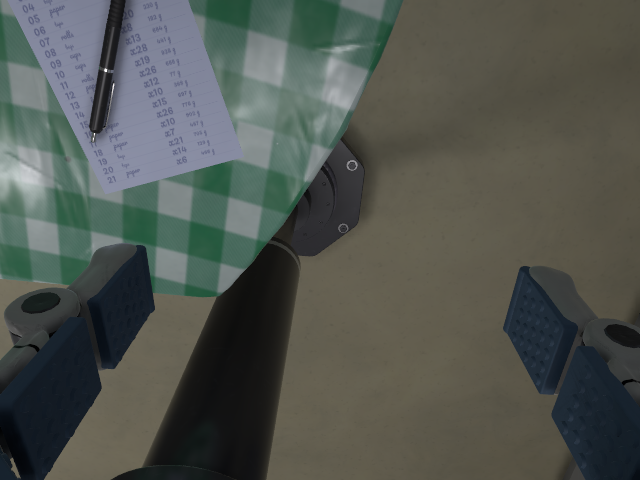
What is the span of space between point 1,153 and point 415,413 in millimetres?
1413

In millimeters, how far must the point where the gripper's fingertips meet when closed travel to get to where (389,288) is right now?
1191

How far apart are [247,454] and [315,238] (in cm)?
80.5

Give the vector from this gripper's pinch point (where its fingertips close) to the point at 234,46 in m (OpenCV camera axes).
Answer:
(-0.065, -0.154, 0.200)

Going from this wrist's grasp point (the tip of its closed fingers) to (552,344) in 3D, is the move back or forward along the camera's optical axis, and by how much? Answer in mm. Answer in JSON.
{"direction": "back", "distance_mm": 27}

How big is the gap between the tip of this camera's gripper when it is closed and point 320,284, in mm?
1179

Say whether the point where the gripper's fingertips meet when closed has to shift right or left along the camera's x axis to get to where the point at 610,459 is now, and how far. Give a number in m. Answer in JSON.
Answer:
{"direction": "right", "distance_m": 0.053}

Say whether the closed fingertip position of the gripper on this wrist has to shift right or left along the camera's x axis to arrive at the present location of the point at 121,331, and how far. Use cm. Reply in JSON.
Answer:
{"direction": "left", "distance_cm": 5.5}

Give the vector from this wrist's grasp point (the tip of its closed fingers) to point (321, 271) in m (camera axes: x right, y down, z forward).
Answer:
(0.001, 0.073, 1.155)

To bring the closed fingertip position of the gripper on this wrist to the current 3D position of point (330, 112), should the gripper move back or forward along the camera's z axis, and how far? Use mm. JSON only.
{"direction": "forward", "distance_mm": 217}

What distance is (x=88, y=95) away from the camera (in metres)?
0.359

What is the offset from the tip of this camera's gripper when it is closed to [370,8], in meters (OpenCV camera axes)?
(0.032, -0.174, 0.185)

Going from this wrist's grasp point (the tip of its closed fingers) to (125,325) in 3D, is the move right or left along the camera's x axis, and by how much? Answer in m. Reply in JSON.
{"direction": "left", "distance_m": 0.054}

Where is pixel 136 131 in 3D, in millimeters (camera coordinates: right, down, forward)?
(-145, -86, 369)

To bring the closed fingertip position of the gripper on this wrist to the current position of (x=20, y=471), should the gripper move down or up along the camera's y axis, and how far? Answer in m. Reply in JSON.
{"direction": "down", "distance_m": 0.031}

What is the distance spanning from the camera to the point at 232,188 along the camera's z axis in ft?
1.271

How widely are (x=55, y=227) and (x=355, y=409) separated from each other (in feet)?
4.221

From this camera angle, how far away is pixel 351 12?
32.6 centimetres

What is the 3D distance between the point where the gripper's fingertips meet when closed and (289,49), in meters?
0.251

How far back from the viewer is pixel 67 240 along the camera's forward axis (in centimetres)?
41.6
